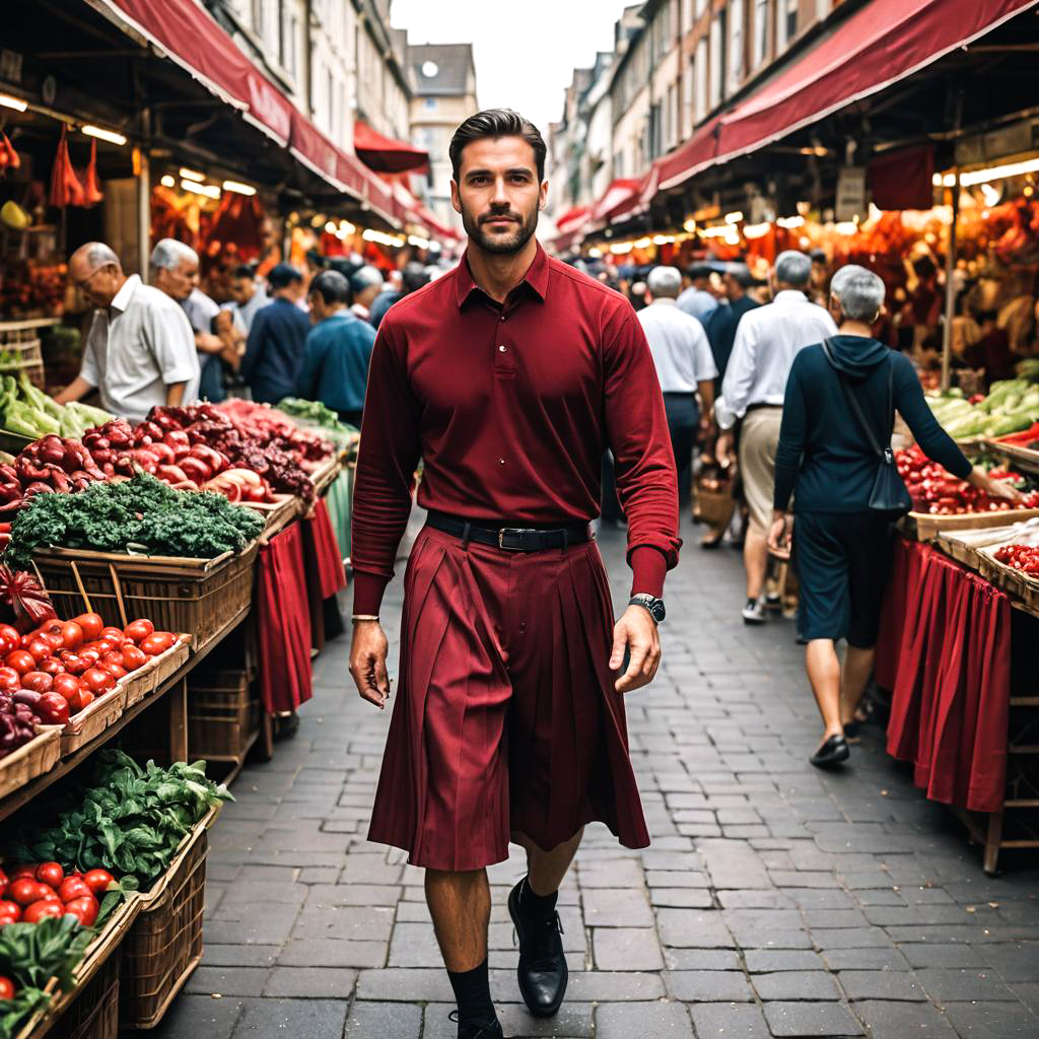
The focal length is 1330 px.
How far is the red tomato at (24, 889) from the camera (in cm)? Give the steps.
Opposite edges: (6, 894), (43, 894)
Physical size ≈ 8.9 cm
Apparent size = 43 - 6 = 37 px
Depth = focal length * physical size / apparent size = 1330 * 8.9 / 37 = 319.9 cm
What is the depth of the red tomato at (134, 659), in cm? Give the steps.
Opposite edges: (122, 646), (140, 668)
Physical size ≈ 8.7 cm
Apparent size = sqrt((140 - 122)^2 + (668 - 646)^2) = 28 px
Depth = focal length * physical size / apparent size = 1330 * 8.7 / 28 = 413.2 cm
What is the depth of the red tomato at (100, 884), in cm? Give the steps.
Opposite edges: (89, 870), (104, 893)
Physical size ≈ 7.1 cm
Apparent size = sqrt((104 - 89)^2 + (893 - 870)^2) = 27 px
Depth = focal length * physical size / apparent size = 1330 * 7.1 / 27 = 349.7 cm
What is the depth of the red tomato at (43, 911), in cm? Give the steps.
Opposite edges: (22, 914), (63, 906)
Physical size ≈ 10.1 cm
Apparent size = sqrt((63 - 22)^2 + (914 - 906)^2) = 42 px
Depth = focal length * physical size / apparent size = 1330 * 10.1 / 42 = 319.8 cm
